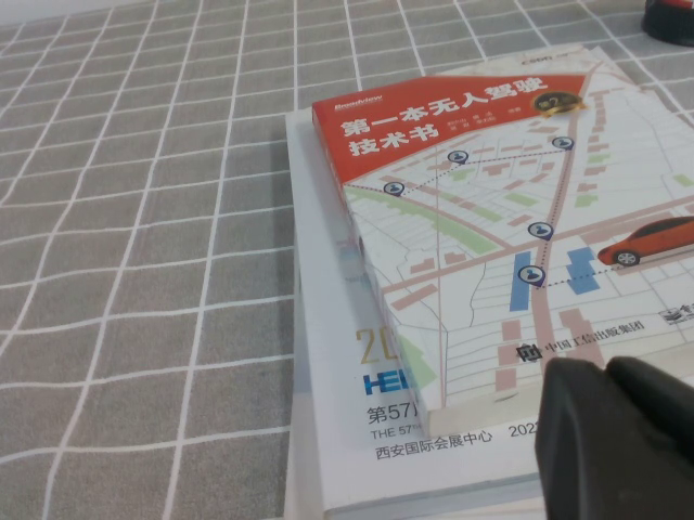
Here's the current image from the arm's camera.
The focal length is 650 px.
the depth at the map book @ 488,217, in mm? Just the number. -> 298
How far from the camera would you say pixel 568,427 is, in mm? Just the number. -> 93
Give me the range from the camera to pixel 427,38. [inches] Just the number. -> 21.4
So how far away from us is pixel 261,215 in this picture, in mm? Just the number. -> 391
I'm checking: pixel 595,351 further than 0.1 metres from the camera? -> Yep
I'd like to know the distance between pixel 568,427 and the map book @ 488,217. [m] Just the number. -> 0.213
